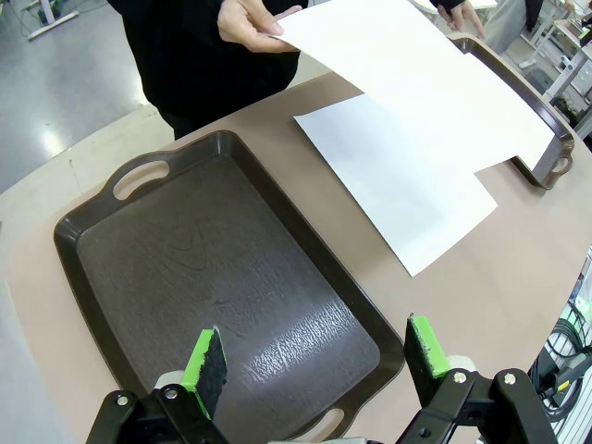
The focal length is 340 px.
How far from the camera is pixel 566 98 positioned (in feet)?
6.594

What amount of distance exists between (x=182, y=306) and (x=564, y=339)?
77.7 cm

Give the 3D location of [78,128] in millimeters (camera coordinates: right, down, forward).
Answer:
(-1182, -536, 1502)

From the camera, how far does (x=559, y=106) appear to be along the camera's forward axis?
76.84 inches

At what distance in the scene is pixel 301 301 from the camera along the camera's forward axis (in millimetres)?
388

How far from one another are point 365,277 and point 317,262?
0.067 m

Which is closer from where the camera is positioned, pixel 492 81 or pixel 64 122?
pixel 492 81

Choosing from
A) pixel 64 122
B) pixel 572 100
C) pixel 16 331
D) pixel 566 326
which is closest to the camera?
pixel 566 326

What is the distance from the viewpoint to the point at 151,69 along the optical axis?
537mm

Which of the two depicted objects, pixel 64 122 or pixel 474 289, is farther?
pixel 64 122

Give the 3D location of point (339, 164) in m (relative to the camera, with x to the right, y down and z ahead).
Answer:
(0.064, -0.091, 0.481)

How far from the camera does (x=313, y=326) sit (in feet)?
1.242

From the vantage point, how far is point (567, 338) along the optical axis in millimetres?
549

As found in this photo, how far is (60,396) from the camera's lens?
30.1cm

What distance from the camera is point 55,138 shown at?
1457 millimetres

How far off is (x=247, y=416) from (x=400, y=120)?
19.77 inches

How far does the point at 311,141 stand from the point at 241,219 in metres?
0.166

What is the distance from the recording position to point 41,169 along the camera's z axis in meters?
1.358

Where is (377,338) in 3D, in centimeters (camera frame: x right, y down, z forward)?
(9.8, 13.2, 37.5)

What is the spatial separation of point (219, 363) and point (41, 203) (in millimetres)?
1671

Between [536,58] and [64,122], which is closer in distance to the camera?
[64,122]

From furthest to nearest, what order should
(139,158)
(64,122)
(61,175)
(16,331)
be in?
(64,122)
(61,175)
(16,331)
(139,158)

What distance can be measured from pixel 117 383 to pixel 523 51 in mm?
3355
